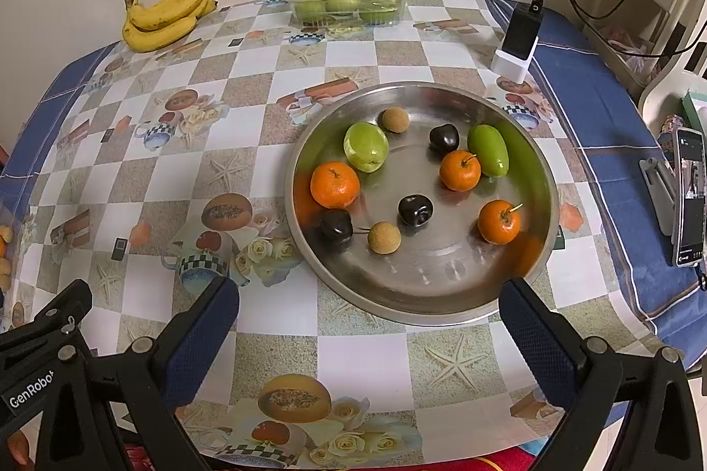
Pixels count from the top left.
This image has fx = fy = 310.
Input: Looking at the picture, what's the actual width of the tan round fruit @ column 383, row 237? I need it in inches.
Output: 1.0 inches.
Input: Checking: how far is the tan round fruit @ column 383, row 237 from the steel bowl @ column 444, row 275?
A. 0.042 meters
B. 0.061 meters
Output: B
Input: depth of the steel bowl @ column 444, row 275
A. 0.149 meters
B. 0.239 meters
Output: B
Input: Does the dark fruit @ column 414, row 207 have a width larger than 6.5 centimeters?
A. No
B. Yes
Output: A
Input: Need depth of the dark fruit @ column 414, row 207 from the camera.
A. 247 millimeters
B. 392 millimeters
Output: A
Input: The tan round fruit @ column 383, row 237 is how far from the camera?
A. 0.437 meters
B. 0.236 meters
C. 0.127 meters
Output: B
